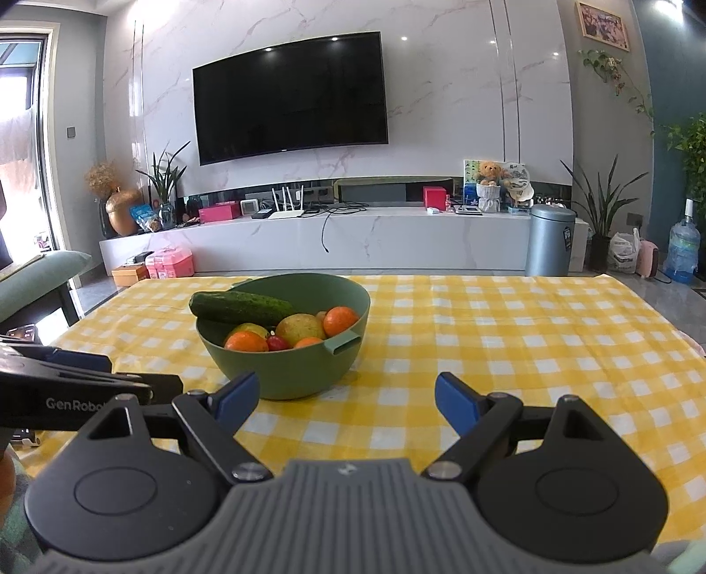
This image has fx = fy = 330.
Estimate depth: pixel (379, 75). [meters] Reply in plain English. -> Its depth is about 1.52m.
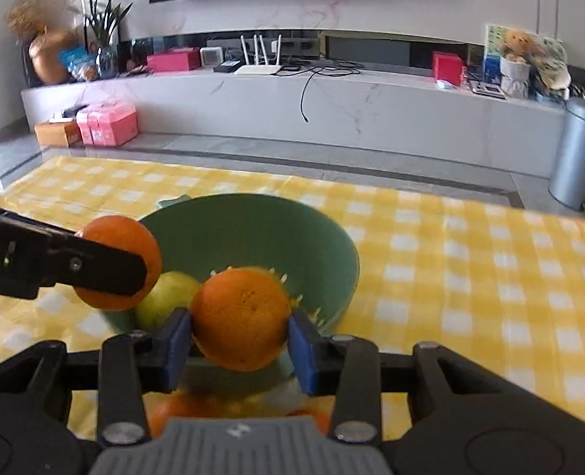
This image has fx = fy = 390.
Estimate depth: pixel (323, 315). [meters] Reply in plain English. -> Its depth is about 0.32m.
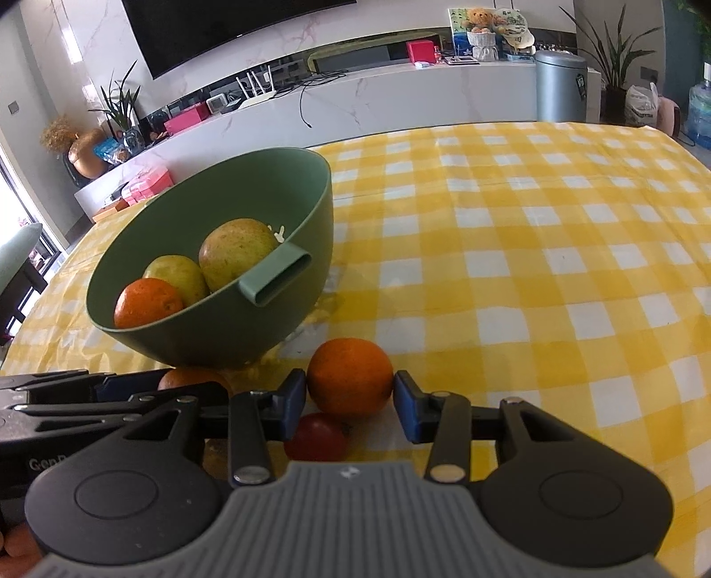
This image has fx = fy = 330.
Estimate depth: pixel (307, 83). [meters] Reply in plain English. -> Its depth is about 1.41m.
